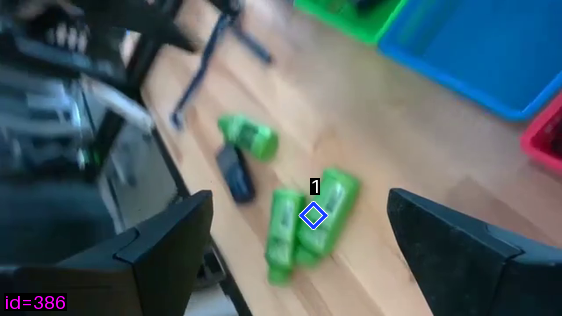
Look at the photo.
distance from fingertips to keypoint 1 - 17.2 cm
